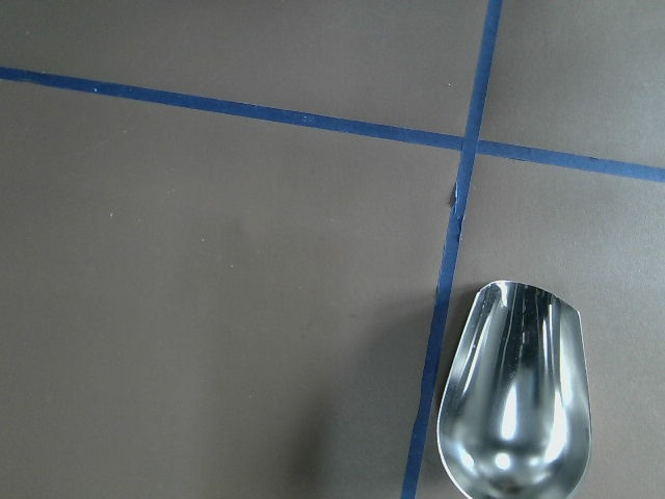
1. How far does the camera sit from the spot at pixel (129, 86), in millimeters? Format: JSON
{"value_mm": 373}
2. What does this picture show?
A shiny, curved silver metal object lies on a grey-brown surface marked with crossing blue lines.
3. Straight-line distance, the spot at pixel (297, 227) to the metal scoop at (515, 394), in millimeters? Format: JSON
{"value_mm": 194}
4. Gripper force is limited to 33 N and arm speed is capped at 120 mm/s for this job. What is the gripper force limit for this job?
The gripper force limit is 33 N.
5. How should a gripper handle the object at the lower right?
Gently, by its sides, to avoid slipping
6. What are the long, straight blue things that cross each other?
Lines on the surface
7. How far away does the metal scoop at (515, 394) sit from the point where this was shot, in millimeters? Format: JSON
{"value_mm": 329}
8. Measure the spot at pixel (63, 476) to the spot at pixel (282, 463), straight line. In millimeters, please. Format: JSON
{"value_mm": 172}
